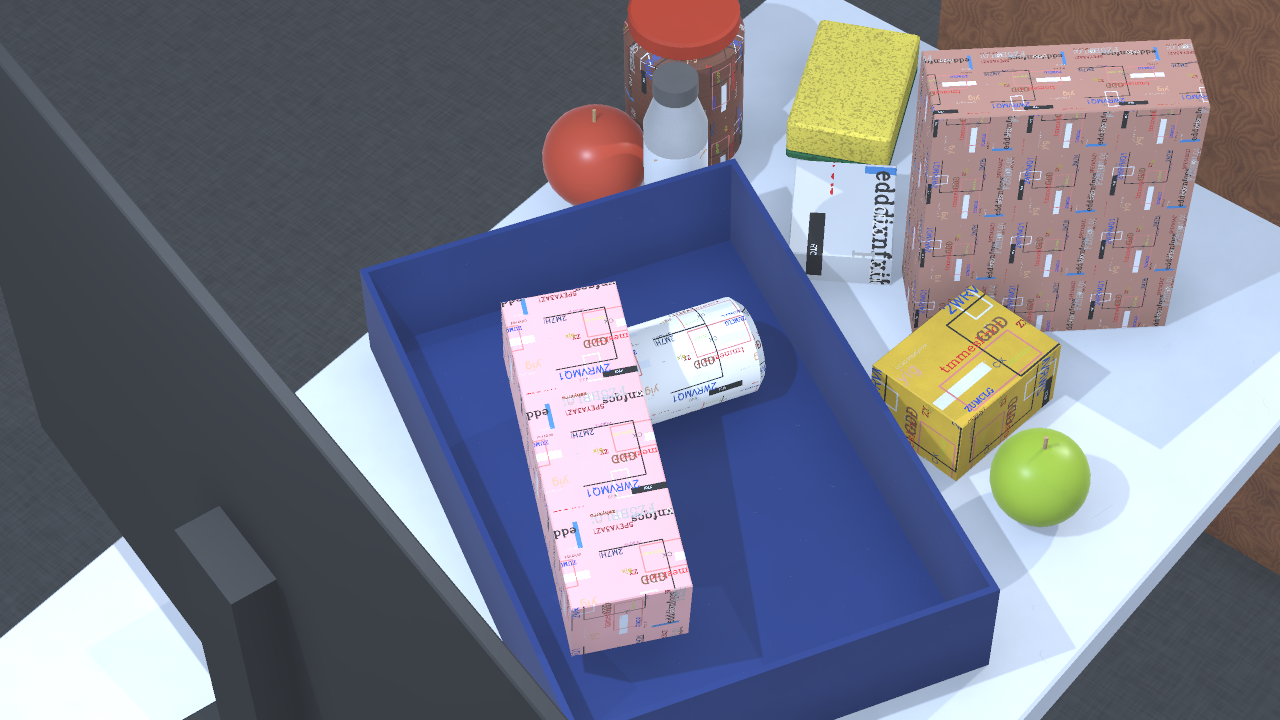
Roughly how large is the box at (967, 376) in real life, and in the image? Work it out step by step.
Real size ≈ 10.5 cm
Edge pixels: (904, 431), (1029, 324)
Size in the image = √((1029 - 904)² + (431 - 324)²) = 165 px
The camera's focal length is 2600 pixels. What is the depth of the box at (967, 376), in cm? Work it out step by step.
Depth = focal length · real size / size in the image = 2600 · 10.5 / 165 = 165.5 cm
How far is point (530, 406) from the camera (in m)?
1.514
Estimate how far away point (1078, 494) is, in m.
1.571
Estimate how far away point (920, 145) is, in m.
1.623
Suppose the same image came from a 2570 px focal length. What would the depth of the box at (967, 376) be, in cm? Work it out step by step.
Depth = focal length · real size / size in the image = 2570 · 10.5 / 165 = 163.5 cm
